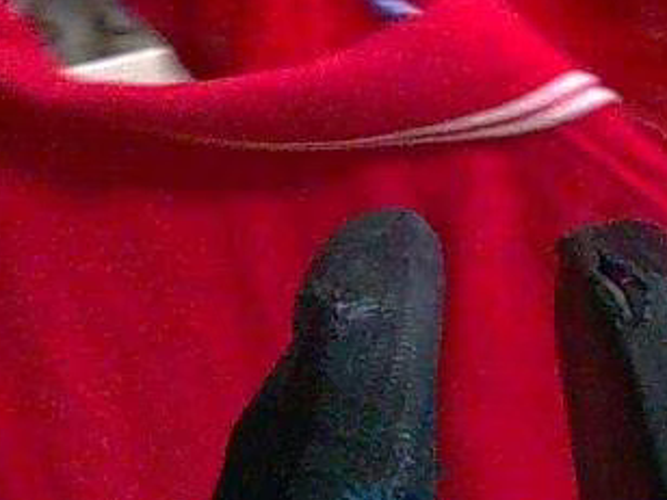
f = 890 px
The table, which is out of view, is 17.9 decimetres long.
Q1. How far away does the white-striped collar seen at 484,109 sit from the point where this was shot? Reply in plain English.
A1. From the viewpoint of this photo, the white-striped collar seen at 484,109 is 20.1 centimetres away.

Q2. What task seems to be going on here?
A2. A gripper seems to be handling or folding a garment.

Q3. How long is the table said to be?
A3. 17.9 decimetres

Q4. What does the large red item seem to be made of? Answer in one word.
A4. Fabric

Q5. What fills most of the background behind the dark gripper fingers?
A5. A spread of red material fills most of the view.

